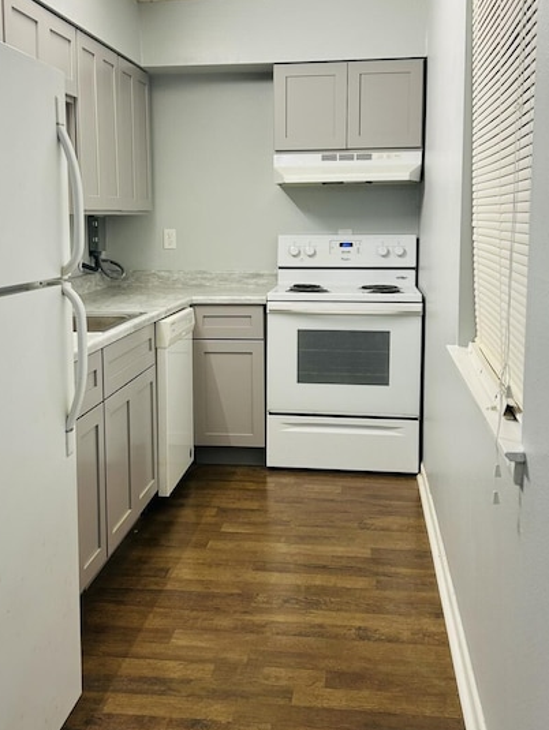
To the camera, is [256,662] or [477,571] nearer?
[477,571]

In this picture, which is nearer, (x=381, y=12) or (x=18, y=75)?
(x=18, y=75)

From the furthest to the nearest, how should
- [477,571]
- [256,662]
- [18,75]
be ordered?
[256,662] → [477,571] → [18,75]

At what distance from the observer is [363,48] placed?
4042mm

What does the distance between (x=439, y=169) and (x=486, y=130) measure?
1.10 meters

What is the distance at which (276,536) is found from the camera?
3.33 m

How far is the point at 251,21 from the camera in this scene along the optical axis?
411cm

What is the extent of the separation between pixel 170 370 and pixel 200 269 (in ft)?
4.08

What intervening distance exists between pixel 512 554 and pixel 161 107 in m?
3.75

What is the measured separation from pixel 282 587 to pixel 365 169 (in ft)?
7.32

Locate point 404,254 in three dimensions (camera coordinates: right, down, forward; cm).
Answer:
(73, -62, 439)

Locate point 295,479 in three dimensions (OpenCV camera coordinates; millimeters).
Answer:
(106, 583, 4056)

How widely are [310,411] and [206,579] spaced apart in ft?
4.55

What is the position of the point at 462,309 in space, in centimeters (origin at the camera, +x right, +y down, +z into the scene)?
(60, -18, 252)

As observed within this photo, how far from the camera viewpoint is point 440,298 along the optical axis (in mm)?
3112

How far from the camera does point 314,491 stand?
388 cm

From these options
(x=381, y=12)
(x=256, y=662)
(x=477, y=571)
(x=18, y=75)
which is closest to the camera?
(x=18, y=75)

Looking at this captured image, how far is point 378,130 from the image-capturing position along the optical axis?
13.3ft

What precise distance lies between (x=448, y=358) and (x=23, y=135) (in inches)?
66.0

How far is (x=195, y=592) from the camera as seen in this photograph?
9.24 feet

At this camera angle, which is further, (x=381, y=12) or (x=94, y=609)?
(x=381, y=12)

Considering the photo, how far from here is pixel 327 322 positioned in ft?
13.2

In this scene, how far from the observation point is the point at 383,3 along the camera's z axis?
4012 millimetres
